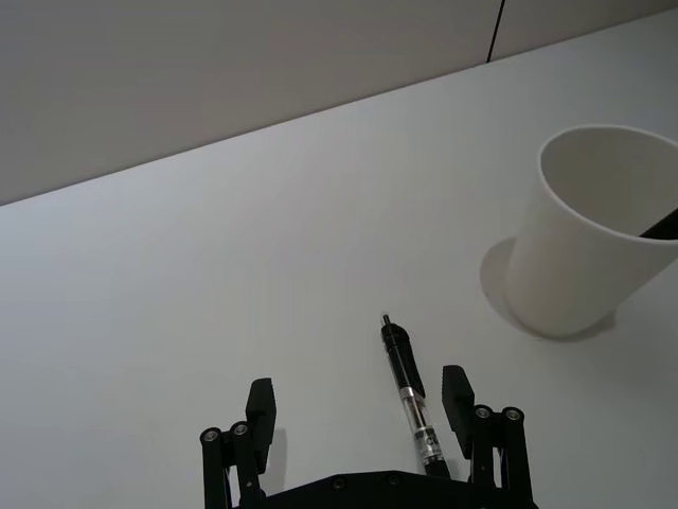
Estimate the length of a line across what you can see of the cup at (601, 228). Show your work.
Physical size: about 12.8 cm
Edge pixels: (573, 333), (629, 128)
Apparent size = sqrt((629 - 573)^2 + (333 - 128)^2) = 213 px
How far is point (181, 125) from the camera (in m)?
0.384
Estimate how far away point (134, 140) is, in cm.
37.4
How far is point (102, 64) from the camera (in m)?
0.321
